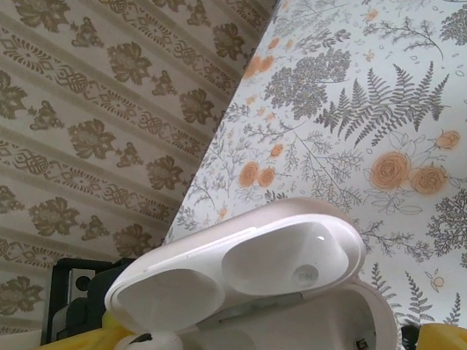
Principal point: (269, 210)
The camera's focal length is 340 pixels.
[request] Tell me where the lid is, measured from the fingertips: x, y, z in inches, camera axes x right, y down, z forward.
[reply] (0.1, -1.1, -1.1)
